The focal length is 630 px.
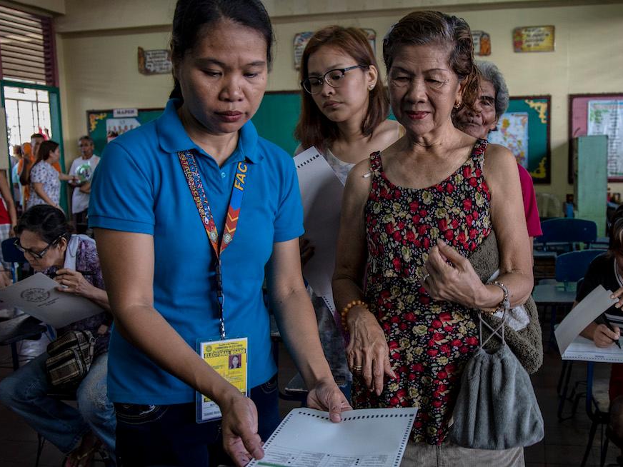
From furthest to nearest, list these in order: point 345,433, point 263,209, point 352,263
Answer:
point 352,263
point 263,209
point 345,433

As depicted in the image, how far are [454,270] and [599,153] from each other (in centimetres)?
717

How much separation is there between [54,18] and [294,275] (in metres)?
10.4

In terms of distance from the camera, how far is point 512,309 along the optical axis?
153cm

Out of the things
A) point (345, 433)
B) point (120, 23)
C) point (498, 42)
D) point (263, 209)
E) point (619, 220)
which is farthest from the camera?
point (120, 23)

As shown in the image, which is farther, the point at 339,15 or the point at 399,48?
the point at 339,15

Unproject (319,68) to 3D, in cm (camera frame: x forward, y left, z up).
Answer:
(212, -3, 55)

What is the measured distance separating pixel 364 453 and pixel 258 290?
50 centimetres

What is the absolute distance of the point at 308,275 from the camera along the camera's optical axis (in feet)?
6.91

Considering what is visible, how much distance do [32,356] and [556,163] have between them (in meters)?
6.73

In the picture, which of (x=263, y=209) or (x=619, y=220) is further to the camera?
(x=619, y=220)

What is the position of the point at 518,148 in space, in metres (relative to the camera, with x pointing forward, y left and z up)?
(8.46, -2.81, 1.16)

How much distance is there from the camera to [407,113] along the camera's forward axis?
5.20ft

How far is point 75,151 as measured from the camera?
10.7m

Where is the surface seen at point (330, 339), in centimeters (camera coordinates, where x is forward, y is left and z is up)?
(226, -7, -38)

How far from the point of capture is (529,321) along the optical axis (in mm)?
1553

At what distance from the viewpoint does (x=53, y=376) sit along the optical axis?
2.95 metres

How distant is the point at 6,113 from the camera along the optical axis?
9739 millimetres

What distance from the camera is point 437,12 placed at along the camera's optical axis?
5.25 feet

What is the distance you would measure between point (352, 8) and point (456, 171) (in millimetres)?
7891

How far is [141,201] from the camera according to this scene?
4.08 ft

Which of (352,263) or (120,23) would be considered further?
(120,23)

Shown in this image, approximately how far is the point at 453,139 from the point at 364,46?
68 cm
